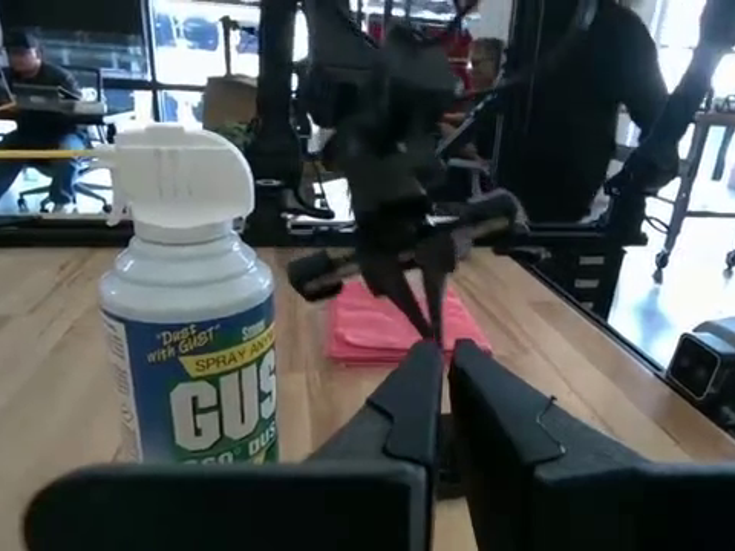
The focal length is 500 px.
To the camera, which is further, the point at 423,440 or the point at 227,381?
the point at 227,381

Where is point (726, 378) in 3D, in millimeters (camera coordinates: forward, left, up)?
(377, -290, -84)

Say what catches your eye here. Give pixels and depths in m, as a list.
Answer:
- spray can (192, 360): 0.195 m

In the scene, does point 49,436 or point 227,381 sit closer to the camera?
point 227,381

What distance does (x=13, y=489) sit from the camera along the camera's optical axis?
0.280 metres

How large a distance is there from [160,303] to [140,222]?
31 millimetres

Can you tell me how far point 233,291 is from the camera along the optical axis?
199 mm

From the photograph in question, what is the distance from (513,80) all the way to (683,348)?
452 mm

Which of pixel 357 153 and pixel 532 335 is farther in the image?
pixel 532 335

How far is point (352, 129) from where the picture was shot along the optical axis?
0.350 metres

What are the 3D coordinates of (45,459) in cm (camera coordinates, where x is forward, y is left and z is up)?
(29.9, 18.8, -10.8)

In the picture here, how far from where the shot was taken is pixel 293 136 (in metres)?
0.685

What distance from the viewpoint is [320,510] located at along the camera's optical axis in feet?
0.115

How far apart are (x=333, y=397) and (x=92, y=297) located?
0.911ft

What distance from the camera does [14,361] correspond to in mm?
388

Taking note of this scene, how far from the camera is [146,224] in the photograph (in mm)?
191

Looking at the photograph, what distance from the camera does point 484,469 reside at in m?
0.074

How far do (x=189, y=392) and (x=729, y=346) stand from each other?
412 millimetres
